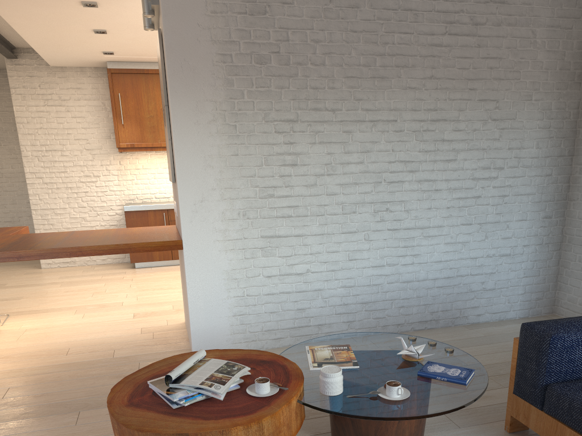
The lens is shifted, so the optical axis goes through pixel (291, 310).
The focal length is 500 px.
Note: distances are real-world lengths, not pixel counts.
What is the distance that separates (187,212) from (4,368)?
1838mm

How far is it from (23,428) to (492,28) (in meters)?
4.26

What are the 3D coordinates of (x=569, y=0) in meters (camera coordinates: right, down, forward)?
(2.16, -2.41, 3.85)

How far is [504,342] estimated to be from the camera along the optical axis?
3.97 metres

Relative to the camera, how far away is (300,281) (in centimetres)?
389

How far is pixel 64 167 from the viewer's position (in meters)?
7.22

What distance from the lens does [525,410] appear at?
250cm

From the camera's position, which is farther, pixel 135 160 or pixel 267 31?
pixel 135 160

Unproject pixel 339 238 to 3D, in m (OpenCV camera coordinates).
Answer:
(0.38, -0.56, 3.87)

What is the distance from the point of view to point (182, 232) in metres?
3.55

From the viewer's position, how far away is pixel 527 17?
12.4ft

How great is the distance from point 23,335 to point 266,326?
2.30 metres

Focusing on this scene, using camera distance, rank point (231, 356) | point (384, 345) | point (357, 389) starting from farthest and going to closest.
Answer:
point (384, 345)
point (231, 356)
point (357, 389)

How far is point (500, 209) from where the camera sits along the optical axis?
13.7 ft

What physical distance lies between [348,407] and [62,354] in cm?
281

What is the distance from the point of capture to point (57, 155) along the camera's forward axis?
7163 millimetres

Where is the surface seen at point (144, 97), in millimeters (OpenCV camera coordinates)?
(-2030, -2957, 6874)

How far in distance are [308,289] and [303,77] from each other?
1537mm

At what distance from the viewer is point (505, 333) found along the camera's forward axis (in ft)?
13.6

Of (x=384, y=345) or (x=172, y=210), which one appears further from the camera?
(x=172, y=210)

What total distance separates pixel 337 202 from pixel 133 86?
453 centimetres

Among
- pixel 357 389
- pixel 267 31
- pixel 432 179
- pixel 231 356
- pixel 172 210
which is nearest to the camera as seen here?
pixel 357 389

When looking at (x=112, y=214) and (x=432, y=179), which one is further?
(x=112, y=214)
